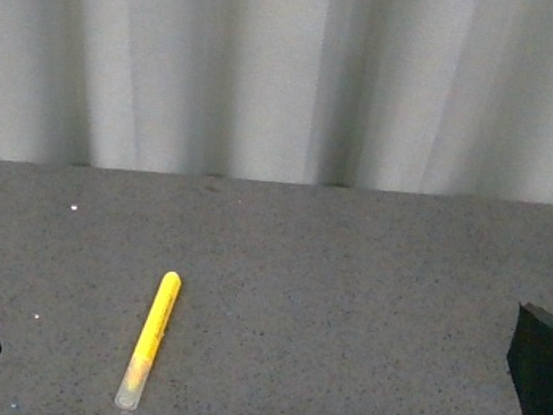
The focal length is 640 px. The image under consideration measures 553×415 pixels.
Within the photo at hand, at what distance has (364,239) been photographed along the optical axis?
2.028 ft

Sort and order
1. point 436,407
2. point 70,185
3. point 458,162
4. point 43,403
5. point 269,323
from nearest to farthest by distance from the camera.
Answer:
point 43,403
point 436,407
point 269,323
point 70,185
point 458,162

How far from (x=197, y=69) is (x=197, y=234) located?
167mm

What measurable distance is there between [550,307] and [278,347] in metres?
0.243

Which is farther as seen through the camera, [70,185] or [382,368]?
[70,185]

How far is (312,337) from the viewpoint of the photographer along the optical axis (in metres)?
0.492

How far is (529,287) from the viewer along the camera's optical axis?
585 mm

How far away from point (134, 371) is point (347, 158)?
1.232 ft

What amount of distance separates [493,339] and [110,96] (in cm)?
41.4

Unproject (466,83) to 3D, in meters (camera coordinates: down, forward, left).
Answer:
(-0.121, 0.643, -0.183)

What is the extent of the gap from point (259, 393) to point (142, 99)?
32.6 centimetres

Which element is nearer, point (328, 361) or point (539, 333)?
point (539, 333)

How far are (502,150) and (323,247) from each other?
0.803 feet

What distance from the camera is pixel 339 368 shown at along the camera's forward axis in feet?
1.536

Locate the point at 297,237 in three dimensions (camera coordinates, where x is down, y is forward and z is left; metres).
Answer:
(0.028, 0.607, -0.019)

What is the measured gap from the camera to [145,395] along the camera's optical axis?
0.420m

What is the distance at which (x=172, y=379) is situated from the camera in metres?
0.436

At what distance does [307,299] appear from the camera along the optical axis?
20.80 inches

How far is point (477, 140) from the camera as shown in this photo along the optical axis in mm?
698

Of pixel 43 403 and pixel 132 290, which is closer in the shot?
pixel 43 403

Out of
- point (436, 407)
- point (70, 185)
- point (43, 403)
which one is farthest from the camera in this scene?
point (70, 185)

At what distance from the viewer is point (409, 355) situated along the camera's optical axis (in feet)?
1.608

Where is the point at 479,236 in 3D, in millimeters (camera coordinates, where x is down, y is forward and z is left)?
(28, 649, -195)
